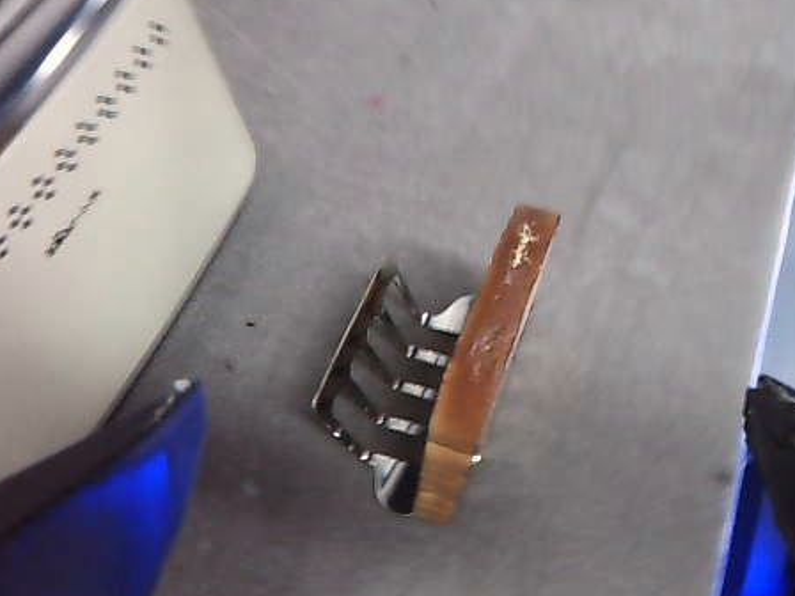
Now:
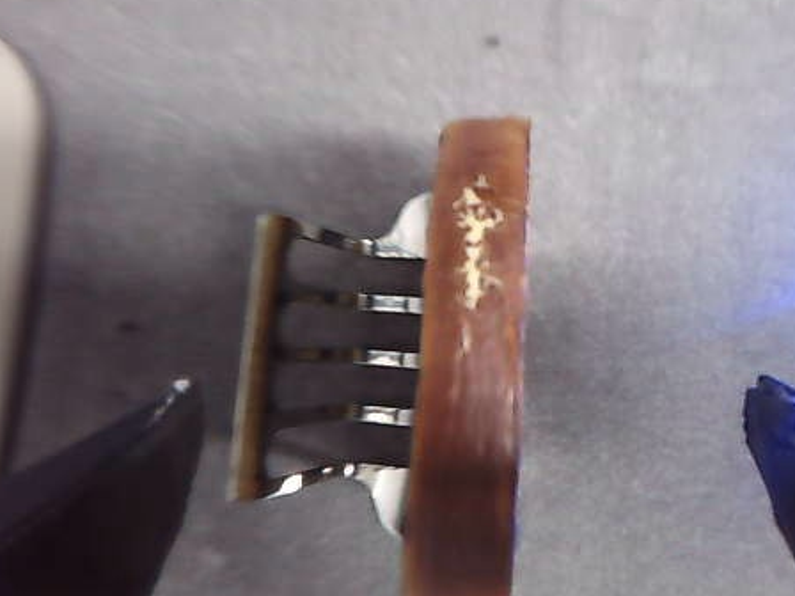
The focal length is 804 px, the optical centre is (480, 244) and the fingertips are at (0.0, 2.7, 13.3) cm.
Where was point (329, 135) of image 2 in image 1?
[421, 246]
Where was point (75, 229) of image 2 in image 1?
[240, 255]
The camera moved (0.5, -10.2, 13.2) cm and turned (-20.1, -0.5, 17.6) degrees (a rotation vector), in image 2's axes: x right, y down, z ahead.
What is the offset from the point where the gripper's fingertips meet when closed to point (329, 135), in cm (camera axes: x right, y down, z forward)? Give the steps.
In image 1: (421, 246)
Lens distortion: small
With the camera's turn undone = (421, 246) rotated by (20.1, 0.5, -17.6) degrees = (383, -25)
Shift in y = -25 - 135 = -160 px
Pixels from centre = -25 - 244 = -269 px
Depth = (focal length · move down - pixels from centre · move ahead) / shift = (804 · (-10.2) - (-269) · 13.2) / (-160) = (-8200.8 - (-3550.8)) / (-160) = -4650 / (-160) = 29.1 cm
Right of the camera = (x - centre x) · depth / focal length = (329 - 480) · 29.1 / 804 = -5.5 cm
Down from the camera = (y - centre y) · depth / focal length = (135 - 244) · 29.1 / 804 = -3.9 cm
From the fingertips = (right, down, depth) - fingertips = (-5.5, -3.9, 29.1) - (0.0, 2.7, 13.3) = (-5.5, -6.6, 15.8) cm
Between the fingers? no
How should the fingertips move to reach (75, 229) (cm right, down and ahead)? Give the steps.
In image 1: (240, 255)
Lens distortion: small
With the camera's turn undone = (240, 255) rotated by (20.1, 0.5, -17.6) degrees = (208, 44)
Shift in y = 44 - 229 = -185 px
Pixels from centre = 44 - 244 = -200 px
Depth = (focal length · move down - pixels from centre · move ahead) / shift = (804 · (-10.2) - (-200) · 13.2) / (-185) = (-8200.8 - (-2640)) / (-185) = -5560.8 / (-185) = 30.1 cm
Right of the camera ≈ -15.0 cm
Down from the camera ≈ -0.5 cm
From the fingertips = (right, down, depth) - fingertips = (-15.0, -0.5, 30.1) - (0.0, 2.7, 13.3) = (-15.0, -3.2, 16.8) cm
Between the fingers? no
